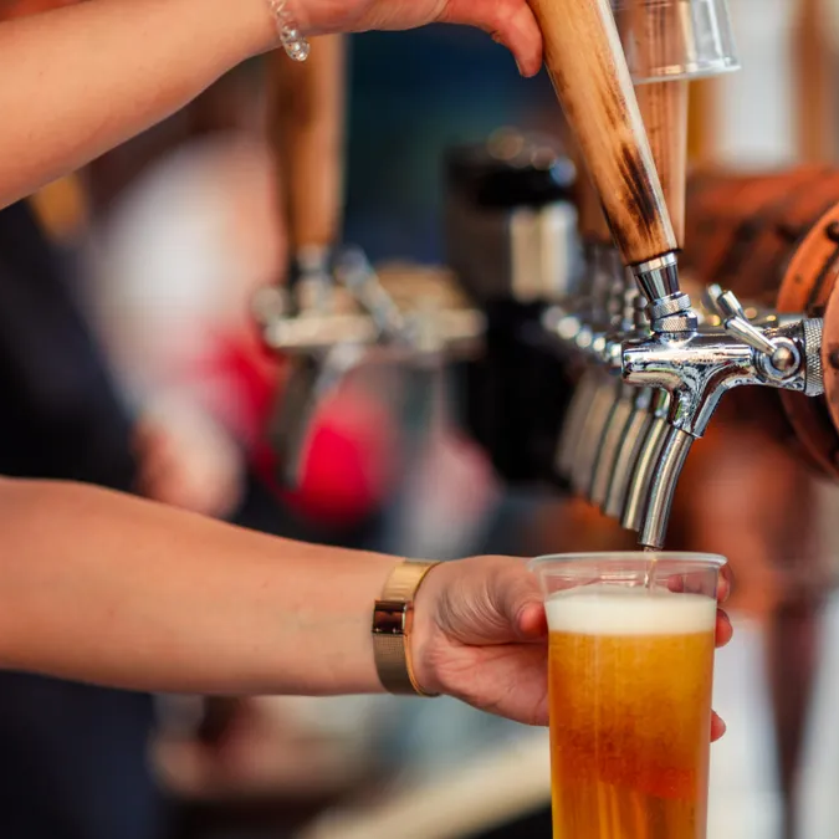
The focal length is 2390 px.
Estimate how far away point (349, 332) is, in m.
1.808
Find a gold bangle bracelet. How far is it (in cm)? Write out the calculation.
Position in the image: (398, 628)
Endpoints: (392, 692), (404, 561)
Apparent size = √((404 - 392)² + (692 - 561)²) = 132 px
True size ≈ 7.4 cm
Distance from the camera = focal length · true size / apparent size = 2390 · 7.4 / 132 = 134.0 cm
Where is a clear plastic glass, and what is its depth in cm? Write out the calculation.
Position in the image: (629, 690)
Endpoints: (629, 552), (629, 837)
Apparent size = 837 - 552 = 285 px
True size ≈ 13.0 cm
Distance from the camera = focal length · true size / apparent size = 2390 · 13.0 / 285 = 109.0 cm
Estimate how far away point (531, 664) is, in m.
1.307
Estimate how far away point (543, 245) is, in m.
1.759
